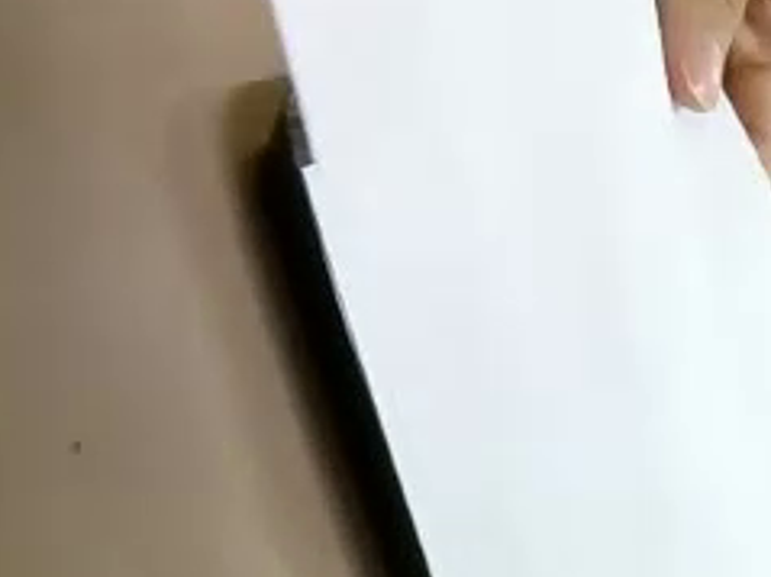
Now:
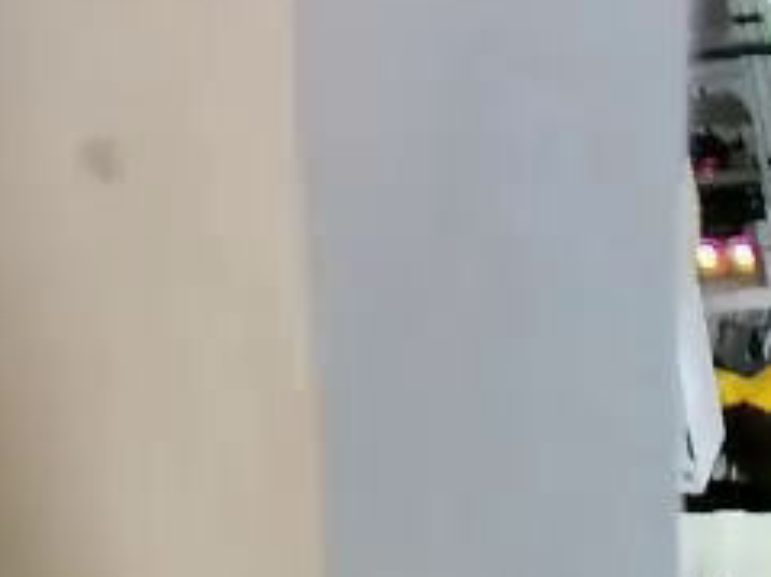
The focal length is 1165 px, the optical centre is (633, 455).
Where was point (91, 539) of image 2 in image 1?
out of view
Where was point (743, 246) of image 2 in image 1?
out of view
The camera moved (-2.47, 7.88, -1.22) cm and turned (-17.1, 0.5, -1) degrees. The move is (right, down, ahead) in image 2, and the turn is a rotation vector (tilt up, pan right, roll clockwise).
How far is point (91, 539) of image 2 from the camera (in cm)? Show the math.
Match in image 1: out of view, so can't triangulate
Depth ≈ 31.3 cm
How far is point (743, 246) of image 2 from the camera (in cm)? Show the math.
Match in image 1: out of view, so can't triangulate
Depth ≈ 253.6 cm
